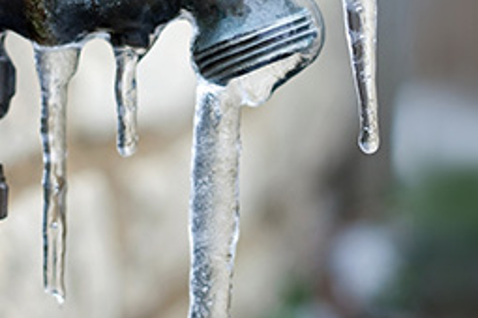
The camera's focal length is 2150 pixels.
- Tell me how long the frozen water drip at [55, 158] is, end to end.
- Around 5.9 centimeters
